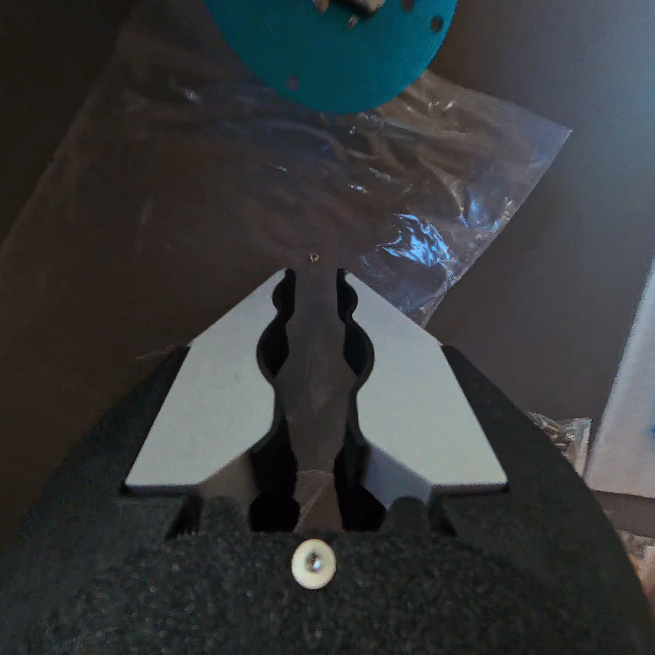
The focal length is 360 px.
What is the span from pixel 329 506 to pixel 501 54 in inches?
9.20

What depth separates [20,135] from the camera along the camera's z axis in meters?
0.138

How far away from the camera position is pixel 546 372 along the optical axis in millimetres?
199

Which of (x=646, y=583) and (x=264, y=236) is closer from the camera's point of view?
(x=264, y=236)

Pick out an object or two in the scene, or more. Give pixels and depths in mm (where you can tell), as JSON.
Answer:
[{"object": "round teal plate", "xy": [323, 34], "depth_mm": 105}, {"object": "clear plastic bag", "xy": [356, 180]}]

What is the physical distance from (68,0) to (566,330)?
0.876 feet

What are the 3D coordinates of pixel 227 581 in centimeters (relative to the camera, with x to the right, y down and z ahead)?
(-1.3, 3.3, 4.9)

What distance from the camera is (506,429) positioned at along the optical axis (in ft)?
0.244

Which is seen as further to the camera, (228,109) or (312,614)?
(228,109)

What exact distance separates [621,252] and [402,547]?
212 millimetres

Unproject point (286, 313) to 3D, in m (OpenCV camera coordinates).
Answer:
(-0.015, -0.006, 0.130)

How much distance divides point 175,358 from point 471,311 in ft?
0.481

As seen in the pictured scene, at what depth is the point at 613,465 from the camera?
21.5 cm

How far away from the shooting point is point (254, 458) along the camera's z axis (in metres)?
0.069

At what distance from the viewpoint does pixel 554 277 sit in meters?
0.189

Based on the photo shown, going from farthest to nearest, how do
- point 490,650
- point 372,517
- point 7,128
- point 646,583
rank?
point 646,583
point 372,517
point 7,128
point 490,650

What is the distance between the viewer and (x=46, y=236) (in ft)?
0.482

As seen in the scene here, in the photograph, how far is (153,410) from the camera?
77 mm
